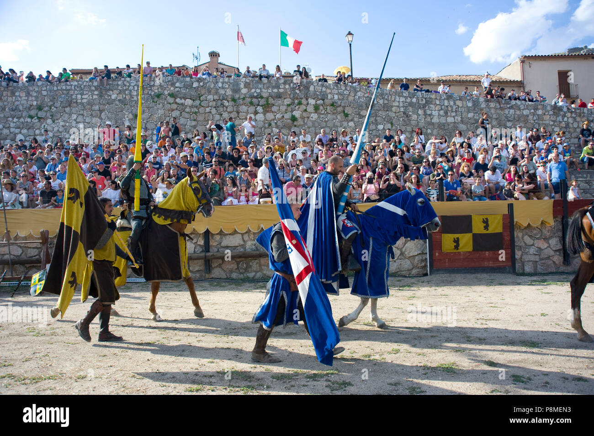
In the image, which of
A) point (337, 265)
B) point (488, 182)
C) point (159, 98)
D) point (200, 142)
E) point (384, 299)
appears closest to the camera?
point (337, 265)

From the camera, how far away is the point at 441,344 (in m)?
5.30

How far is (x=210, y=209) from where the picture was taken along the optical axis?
6.74 m

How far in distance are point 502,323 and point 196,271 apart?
670 centimetres

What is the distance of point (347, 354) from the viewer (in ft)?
16.4

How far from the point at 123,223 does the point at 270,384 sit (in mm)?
4121

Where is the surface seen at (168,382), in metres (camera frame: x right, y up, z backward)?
(-1.19, -1.53, -4.13)

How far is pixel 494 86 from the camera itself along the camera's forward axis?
2820cm

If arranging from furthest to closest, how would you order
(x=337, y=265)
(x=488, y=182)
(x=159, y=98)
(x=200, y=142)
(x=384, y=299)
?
(x=159, y=98)
(x=200, y=142)
(x=488, y=182)
(x=384, y=299)
(x=337, y=265)

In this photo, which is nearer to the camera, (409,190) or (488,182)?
(409,190)

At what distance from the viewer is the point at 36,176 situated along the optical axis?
14.2m

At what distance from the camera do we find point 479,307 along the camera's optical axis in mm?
7242

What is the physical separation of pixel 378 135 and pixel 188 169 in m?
16.7

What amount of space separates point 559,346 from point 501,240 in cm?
569

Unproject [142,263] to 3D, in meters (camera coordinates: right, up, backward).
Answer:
(-2.34, -0.69, -6.72)

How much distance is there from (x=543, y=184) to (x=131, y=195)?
32.6ft

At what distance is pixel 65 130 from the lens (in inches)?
842

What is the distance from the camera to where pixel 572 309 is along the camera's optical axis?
543 centimetres

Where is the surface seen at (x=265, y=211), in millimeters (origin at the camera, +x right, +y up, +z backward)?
(-740, 160, -10367)

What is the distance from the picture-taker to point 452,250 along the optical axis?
33.9 ft

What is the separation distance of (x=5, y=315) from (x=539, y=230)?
11133 mm

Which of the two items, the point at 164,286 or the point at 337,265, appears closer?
the point at 337,265

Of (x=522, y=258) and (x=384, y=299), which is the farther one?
(x=522, y=258)
